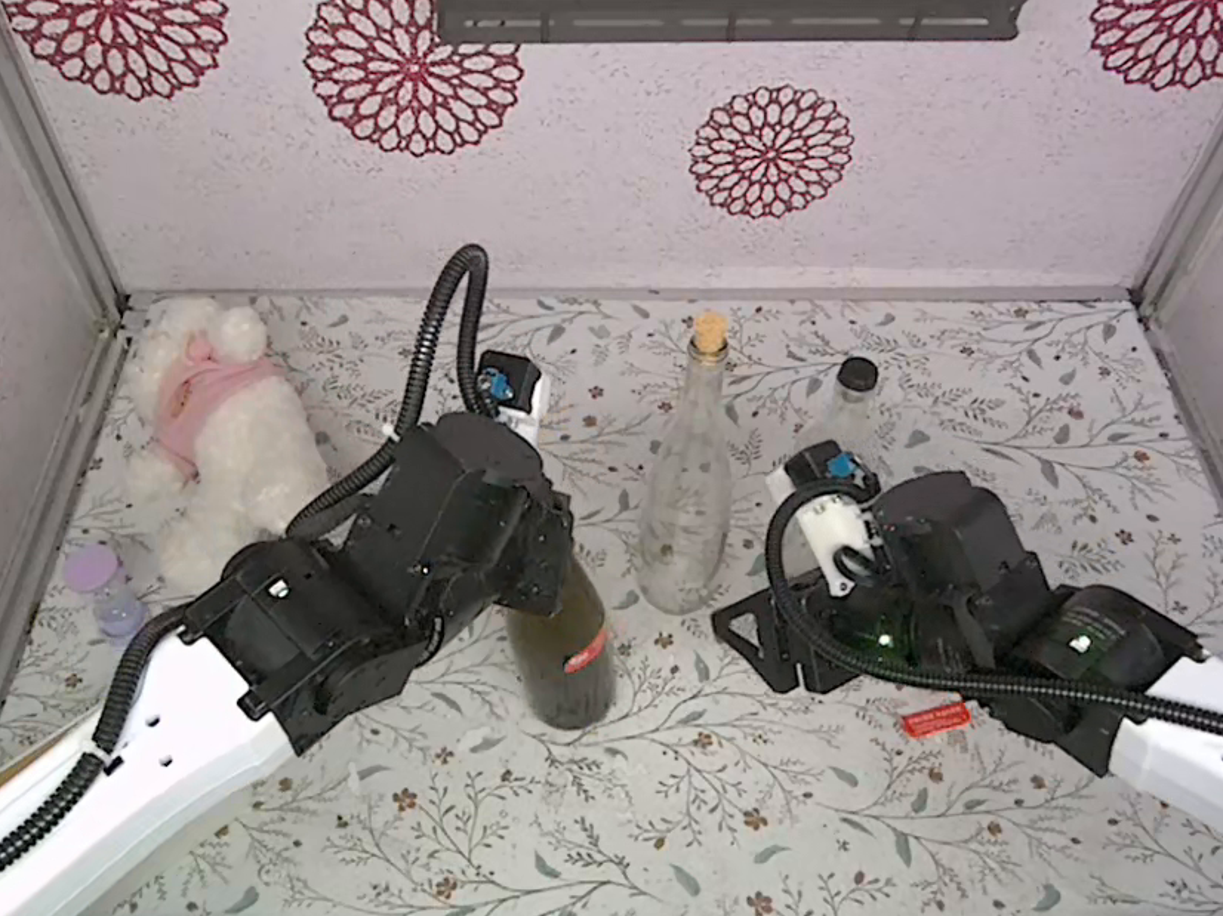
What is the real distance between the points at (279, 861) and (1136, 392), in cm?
94.3
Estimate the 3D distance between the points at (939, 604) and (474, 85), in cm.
70.7
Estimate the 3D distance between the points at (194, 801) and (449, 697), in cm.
49.1
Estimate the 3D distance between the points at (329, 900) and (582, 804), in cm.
20.5
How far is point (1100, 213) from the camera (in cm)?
120.2
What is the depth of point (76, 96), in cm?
107.7
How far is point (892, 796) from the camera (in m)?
0.88
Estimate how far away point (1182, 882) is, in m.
0.84
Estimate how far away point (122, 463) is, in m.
1.07
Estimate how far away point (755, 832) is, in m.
0.87
